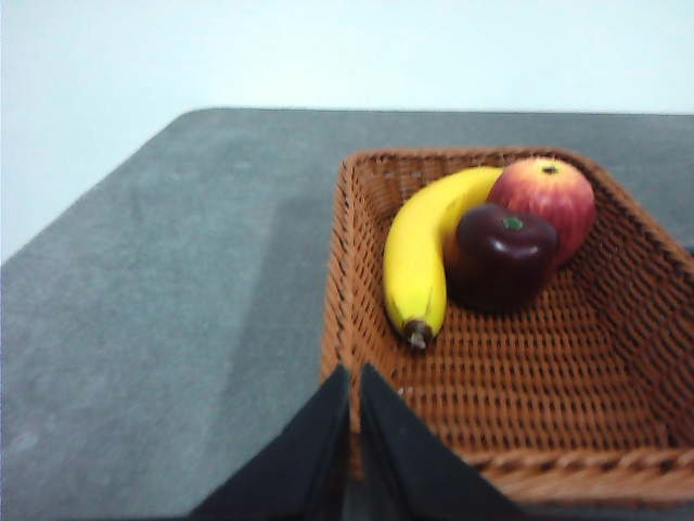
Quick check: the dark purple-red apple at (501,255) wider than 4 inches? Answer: no
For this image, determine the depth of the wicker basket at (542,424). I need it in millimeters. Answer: 237
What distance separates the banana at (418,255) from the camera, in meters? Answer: 0.286
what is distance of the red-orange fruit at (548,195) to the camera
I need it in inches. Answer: 11.9
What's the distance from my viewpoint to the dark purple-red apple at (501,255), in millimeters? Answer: 266
